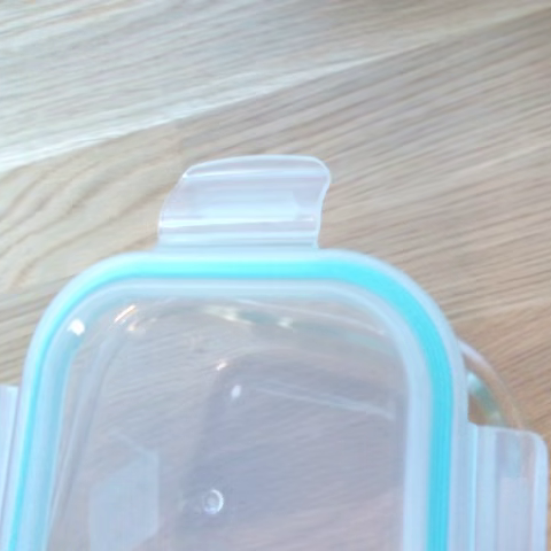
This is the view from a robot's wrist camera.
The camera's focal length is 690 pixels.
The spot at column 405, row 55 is 0 centimetres above the table.
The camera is 24 centimetres above the table.
